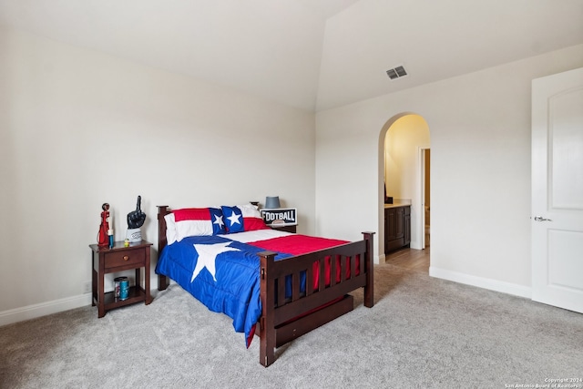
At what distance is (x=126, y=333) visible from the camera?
2330 millimetres

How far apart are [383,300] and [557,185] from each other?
2016 mm

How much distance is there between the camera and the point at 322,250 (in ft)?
7.82

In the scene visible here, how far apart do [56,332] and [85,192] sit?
1.29m

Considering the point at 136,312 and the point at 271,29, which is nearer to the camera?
the point at 136,312

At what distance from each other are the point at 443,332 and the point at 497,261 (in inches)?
60.3

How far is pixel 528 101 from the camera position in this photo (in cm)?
304

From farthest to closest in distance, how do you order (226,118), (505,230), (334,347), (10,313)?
(226,118)
(505,230)
(10,313)
(334,347)

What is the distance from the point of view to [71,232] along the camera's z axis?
2.83 meters

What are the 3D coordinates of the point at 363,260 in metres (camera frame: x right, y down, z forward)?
(0.70, 0.64, 2.79)

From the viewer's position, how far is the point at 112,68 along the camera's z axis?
10.1ft

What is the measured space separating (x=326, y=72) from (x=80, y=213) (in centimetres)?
355

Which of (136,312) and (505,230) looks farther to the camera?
(505,230)

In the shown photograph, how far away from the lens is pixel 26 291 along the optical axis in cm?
262

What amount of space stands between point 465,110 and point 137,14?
3.74m

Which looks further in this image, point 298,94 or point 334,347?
point 298,94

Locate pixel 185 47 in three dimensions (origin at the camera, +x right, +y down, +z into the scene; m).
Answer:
(-1.20, -1.66, 3.23)

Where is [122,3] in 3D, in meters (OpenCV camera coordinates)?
(-1.53, -1.73, 2.59)

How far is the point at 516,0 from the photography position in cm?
256

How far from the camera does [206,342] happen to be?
7.21 ft

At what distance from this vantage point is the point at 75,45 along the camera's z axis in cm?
284

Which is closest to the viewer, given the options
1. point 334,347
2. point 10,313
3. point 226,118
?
point 334,347

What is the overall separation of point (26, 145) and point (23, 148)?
1.7 inches
